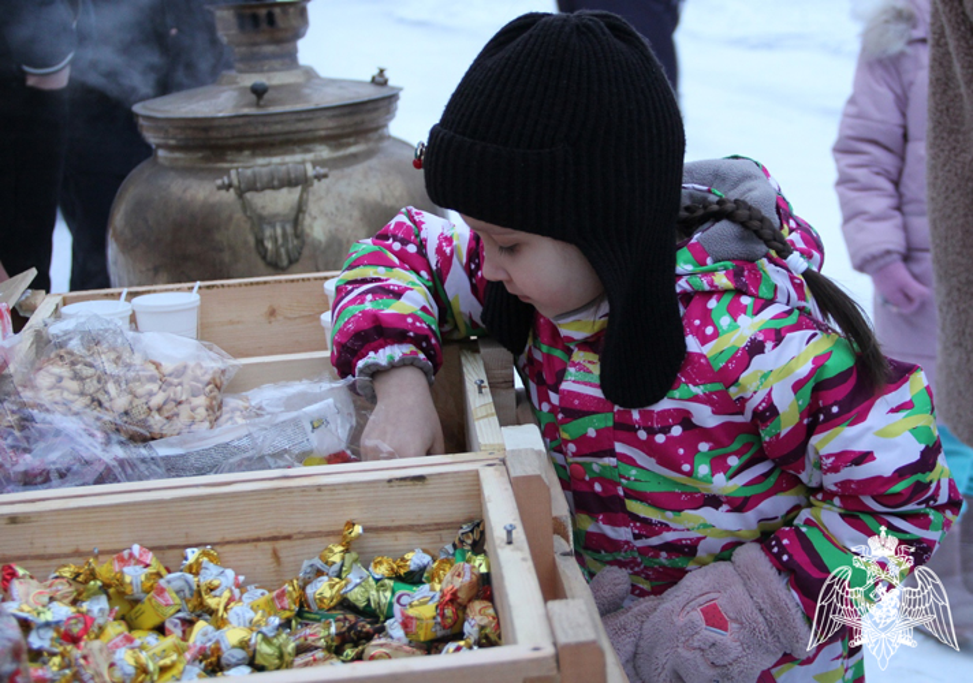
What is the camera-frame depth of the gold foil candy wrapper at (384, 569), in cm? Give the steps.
Opposite edges: (369, 569), (396, 568)
Physical size parallel to the image plane: about 2.8 cm
Size in the image = sqrt((396 - 369)^2 + (569 - 568)^2) = 27 px
Focal length: about 880 px
Depth = focal length * physical size / size in the image = 880 * 2.8 / 27 = 91.3 cm
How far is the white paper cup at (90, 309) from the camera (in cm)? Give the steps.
Opposite edges: (61, 307), (130, 319)
Physical size parallel to the image plane: about 10.9 cm
Size in the image = sqrt((130 - 61)^2 + (319 - 307)^2) = 70 px
Depth = focal length * physical size / size in the image = 880 * 10.9 / 70 = 137.0 cm
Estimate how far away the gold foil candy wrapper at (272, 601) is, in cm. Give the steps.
Opposite edges: (252, 610), (298, 585)
Physical size parallel to the image plane: about 5.0 cm
Size in the image = sqrt((298 - 252)^2 + (610 - 585)^2) = 52 px
Depth = focal length * physical size / size in the image = 880 * 5.0 / 52 = 84.6 cm
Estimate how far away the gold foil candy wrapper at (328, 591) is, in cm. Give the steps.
Opposite edges: (305, 588), (344, 588)
Physical size parallel to the image plane: about 3.8 cm
Size in the image = 344 - 305 = 39 px
Depth = focal length * physical size / size in the image = 880 * 3.8 / 39 = 85.7 cm
